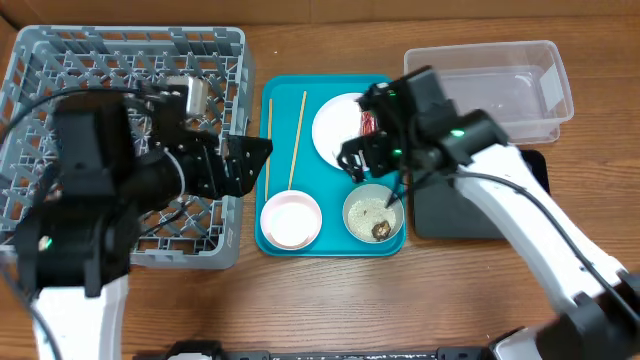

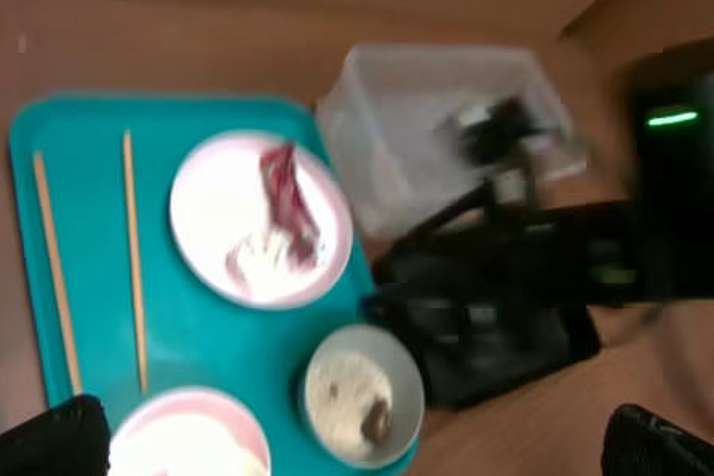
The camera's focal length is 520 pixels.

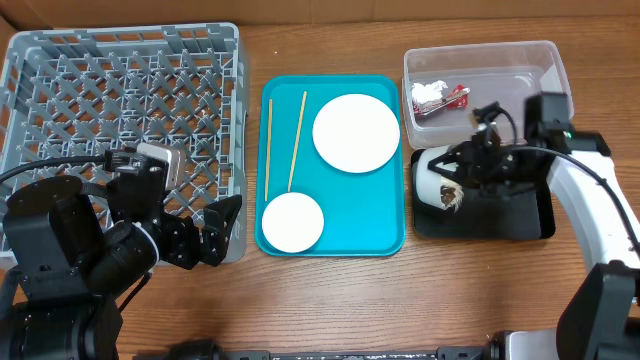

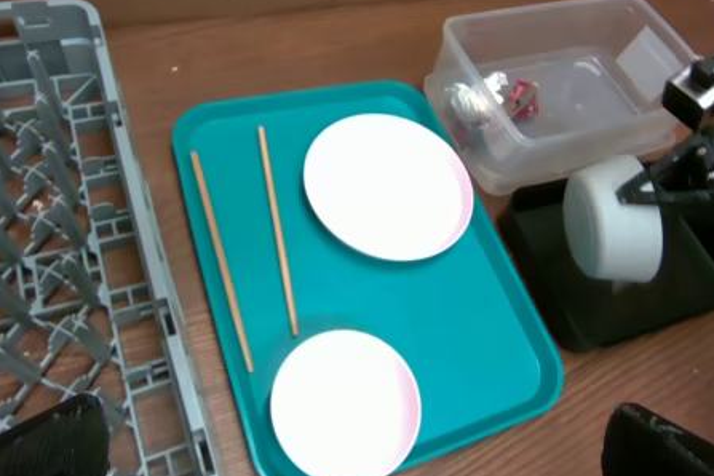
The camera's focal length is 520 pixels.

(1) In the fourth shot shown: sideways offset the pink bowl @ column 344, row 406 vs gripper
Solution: left 10 mm
